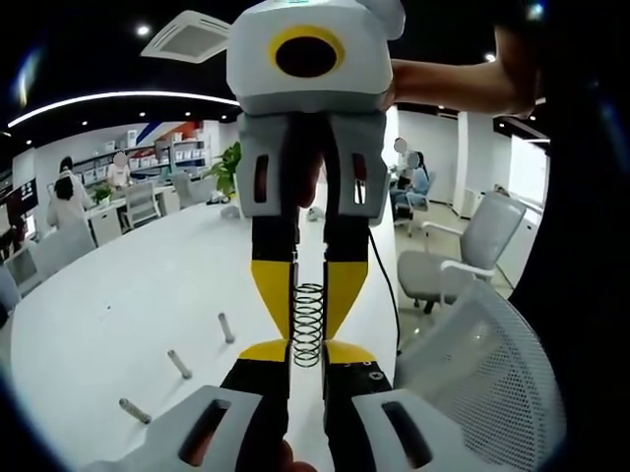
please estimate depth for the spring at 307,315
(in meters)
about 0.110 meters
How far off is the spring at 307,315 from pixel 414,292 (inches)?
about 35.4 inches
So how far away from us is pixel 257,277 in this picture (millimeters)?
about 103 millimeters
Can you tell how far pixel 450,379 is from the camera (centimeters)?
about 17.2 centimeters
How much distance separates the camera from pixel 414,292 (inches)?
about 33.4 inches
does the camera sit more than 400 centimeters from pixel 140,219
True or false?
false
